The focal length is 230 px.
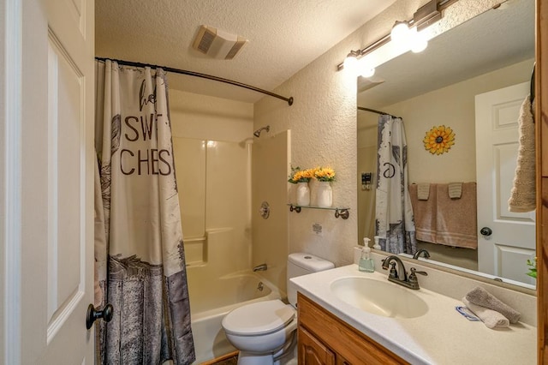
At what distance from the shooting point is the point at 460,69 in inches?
40.8

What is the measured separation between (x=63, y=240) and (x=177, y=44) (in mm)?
1548

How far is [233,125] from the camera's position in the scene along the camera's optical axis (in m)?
2.74

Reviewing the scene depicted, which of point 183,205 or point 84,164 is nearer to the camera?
point 84,164

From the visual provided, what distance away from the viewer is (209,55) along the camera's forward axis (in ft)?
5.76

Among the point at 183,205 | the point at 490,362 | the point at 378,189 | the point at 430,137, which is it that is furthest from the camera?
the point at 183,205

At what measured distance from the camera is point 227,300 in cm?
250

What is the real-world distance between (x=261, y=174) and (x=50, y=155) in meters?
2.10

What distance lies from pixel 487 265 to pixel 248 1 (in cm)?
169

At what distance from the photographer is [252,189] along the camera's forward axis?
112 inches

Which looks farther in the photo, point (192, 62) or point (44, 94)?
point (192, 62)

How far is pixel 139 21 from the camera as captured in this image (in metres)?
1.41

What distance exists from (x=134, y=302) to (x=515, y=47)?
7.52 feet

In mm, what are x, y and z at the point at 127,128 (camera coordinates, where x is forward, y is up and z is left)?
(1513, 358, 967)

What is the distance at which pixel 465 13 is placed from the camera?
101cm

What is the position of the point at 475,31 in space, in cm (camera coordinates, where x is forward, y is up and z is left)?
(99, 65, -87)

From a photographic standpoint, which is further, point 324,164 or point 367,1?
point 324,164

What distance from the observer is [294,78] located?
6.81 feet

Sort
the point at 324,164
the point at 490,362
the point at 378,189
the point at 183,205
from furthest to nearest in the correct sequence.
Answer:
the point at 183,205
the point at 324,164
the point at 378,189
the point at 490,362

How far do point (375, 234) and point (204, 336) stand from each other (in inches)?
57.1

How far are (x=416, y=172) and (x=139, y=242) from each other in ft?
5.72

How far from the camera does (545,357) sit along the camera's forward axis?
447 millimetres

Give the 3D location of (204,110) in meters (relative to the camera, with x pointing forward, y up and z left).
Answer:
(2.57, 0.81, 0.78)
